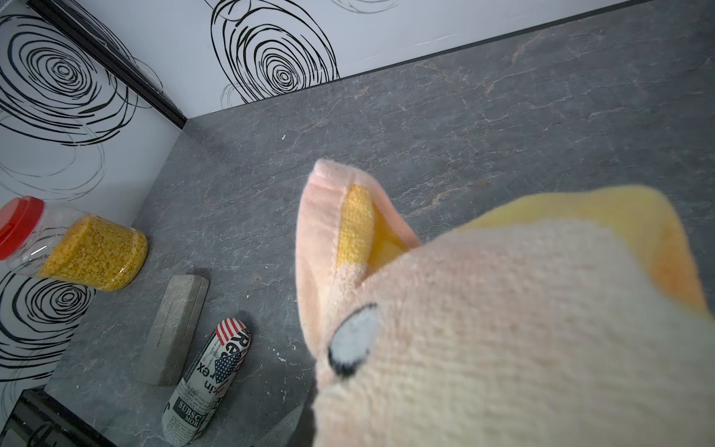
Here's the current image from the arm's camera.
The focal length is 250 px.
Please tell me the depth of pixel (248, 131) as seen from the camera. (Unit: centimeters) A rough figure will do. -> 63 cm
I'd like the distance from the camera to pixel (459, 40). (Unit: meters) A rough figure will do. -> 0.48 m
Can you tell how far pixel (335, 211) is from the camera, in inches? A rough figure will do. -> 4 in
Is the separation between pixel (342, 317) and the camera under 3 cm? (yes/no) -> no
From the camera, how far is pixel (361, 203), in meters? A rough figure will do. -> 0.09 m
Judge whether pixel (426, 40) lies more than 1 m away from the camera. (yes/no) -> no
